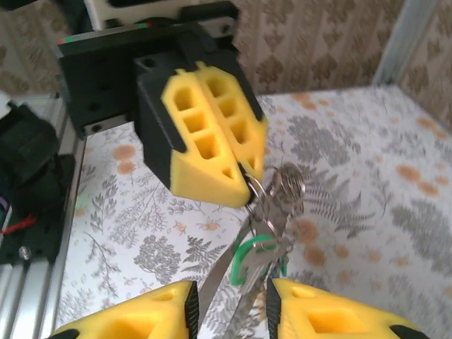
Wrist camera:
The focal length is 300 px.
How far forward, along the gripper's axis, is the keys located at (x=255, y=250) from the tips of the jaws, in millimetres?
approx. 47 millimetres
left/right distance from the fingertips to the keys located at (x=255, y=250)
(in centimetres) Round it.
right by 1 centimetre
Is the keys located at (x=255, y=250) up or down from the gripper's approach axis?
down
